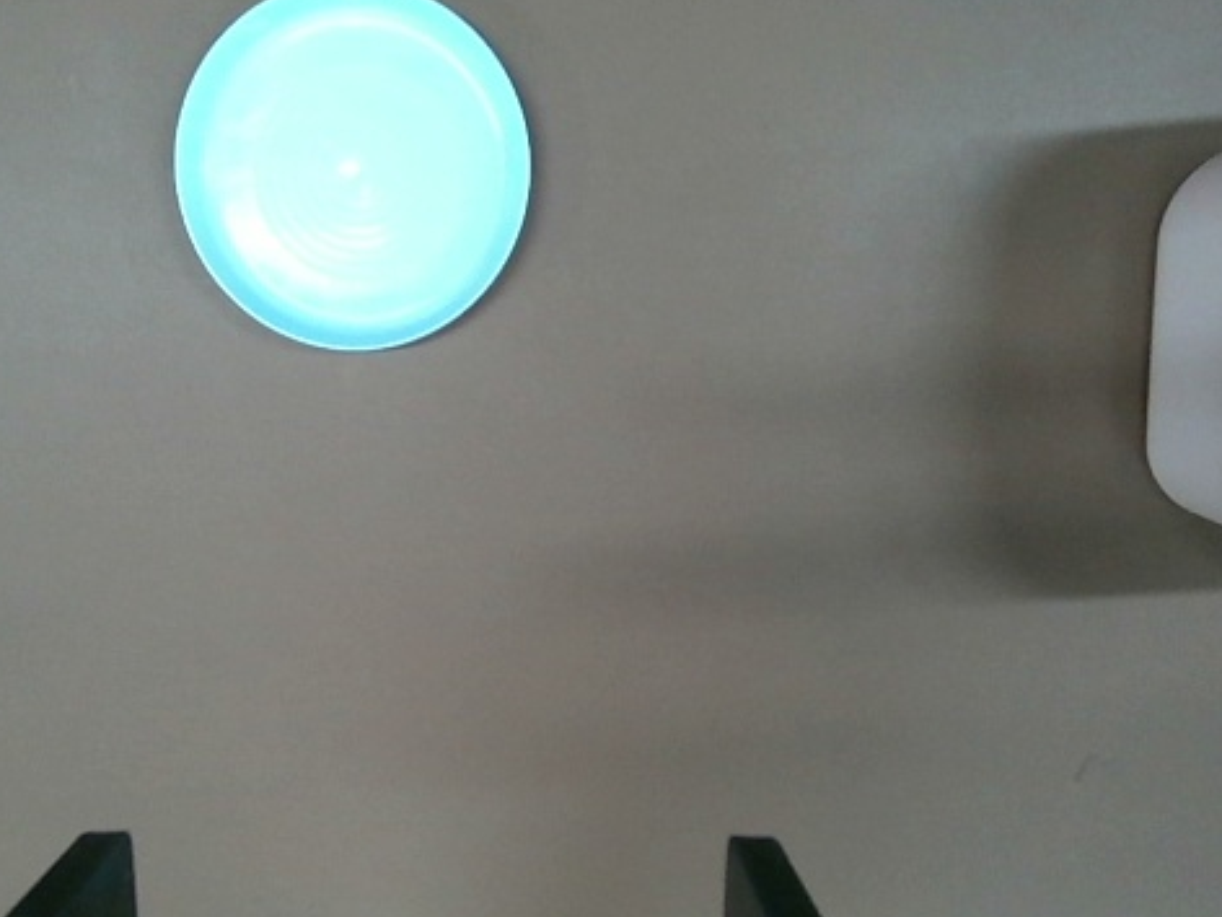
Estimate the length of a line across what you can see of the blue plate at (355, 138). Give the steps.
Physical size ≈ 18.5 cm
Edge pixels: (177, 164), (529, 164)
Apparent size = 529 − 177 = 352 px
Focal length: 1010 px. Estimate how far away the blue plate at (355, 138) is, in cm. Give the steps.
Distance = focal length × physical size ÷ apparent size = 1010 × 18.5 ÷ 352 = 53.1 cm
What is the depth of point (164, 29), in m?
0.524
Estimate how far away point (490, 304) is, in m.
0.549
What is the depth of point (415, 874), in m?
0.619
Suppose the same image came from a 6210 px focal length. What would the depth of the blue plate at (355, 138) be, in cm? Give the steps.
Distance = focal length × physical size ÷ apparent size = 6210 × 18.5 ÷ 352 = 326.4 cm
